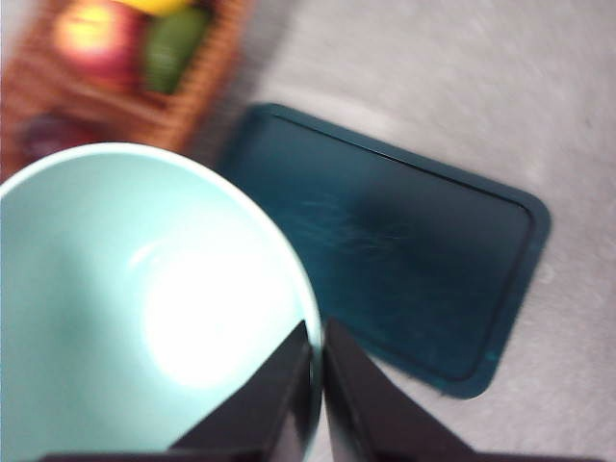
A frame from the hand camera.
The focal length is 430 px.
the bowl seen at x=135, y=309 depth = 16.8 centimetres
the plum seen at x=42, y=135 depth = 34.9 centimetres
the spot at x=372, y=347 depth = 32.2 centimetres
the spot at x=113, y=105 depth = 41.5 centimetres
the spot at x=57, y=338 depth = 15.7 centimetres
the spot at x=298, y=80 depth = 39.5 centimetres
